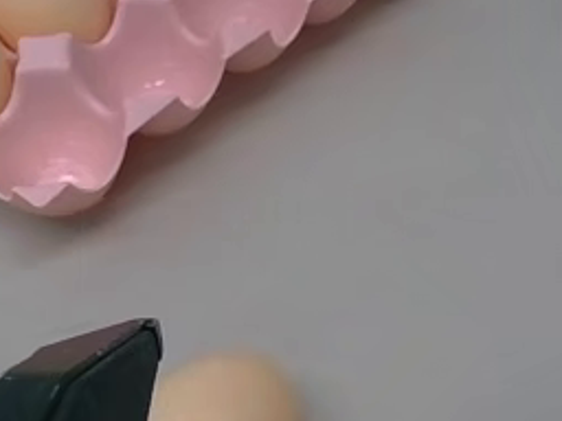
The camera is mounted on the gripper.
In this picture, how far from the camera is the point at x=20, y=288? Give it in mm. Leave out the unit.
262
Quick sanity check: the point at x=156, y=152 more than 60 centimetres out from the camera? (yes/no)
no
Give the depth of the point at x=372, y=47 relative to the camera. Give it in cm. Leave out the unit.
35
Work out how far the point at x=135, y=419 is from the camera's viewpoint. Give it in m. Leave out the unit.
0.09
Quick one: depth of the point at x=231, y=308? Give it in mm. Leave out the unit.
255
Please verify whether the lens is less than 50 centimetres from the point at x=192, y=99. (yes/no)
yes
